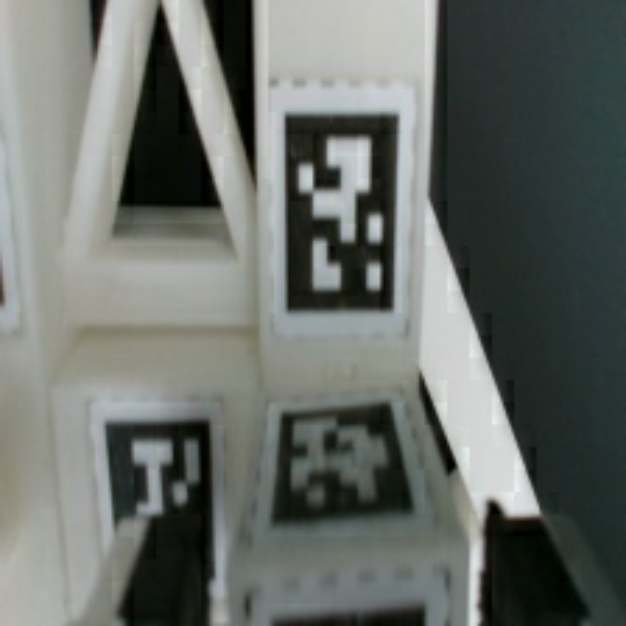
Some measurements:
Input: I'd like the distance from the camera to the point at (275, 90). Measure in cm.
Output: Depth: 7.8 cm.
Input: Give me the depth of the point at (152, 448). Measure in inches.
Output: The point at (152, 448) sits about 3.2 in away.
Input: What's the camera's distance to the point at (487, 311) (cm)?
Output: 18.4 cm from the camera.
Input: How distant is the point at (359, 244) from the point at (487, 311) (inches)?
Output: Estimated: 4.7 in.
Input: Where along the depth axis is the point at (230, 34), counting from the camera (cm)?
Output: Looks like 16.2 cm.
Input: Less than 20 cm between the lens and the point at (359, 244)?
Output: Yes.
